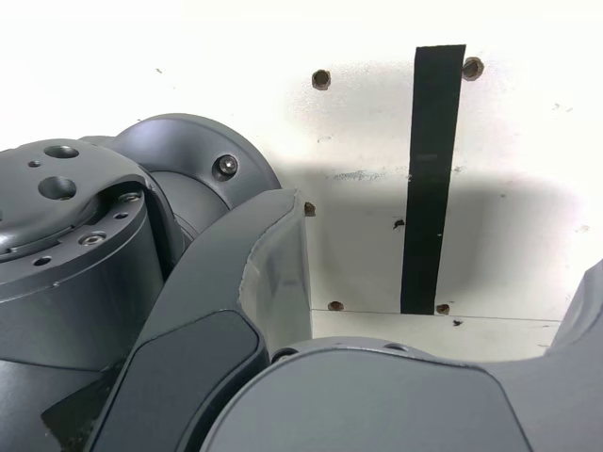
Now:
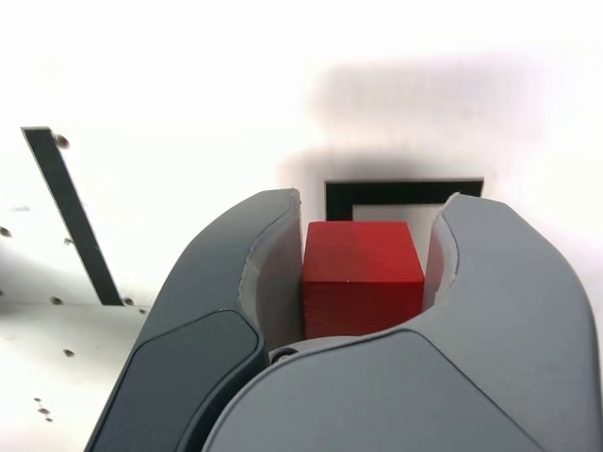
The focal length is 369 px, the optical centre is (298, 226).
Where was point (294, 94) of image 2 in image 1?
out of view
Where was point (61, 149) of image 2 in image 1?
[465, 80]
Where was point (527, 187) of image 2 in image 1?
out of view
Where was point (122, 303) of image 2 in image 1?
[433, 312]
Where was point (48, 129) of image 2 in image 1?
[463, 49]
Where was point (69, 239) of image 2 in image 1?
[402, 223]
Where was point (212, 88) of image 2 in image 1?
out of view
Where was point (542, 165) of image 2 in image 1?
out of view
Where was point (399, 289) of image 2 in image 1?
out of view
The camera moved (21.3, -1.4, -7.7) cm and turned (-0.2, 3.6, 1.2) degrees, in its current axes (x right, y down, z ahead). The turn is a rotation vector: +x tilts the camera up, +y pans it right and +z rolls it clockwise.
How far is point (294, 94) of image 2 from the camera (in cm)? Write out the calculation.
Match in image 1: out of view, so can't triangulate
Depth ≈ 20.7 cm
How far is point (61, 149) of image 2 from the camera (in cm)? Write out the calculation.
Match in image 1: (465, 80)
Lens distortion: small
Without the rotation = (465, 80) rotated by (0.2, -3.6, -1.2) degrees = (435, 79)
Shift in x = 435 - 61 = 374 px
Pixels from centre = 435 - 298 = 137 px
Depth = (focal length · move right - pixels from centre · move ahead) / shift = (369 · 21.3 - 137 · (-7.7)) / 374 = (7859.7 - (-1054.9)) / 374 = 8914.6 / 374 = 23.8 cm
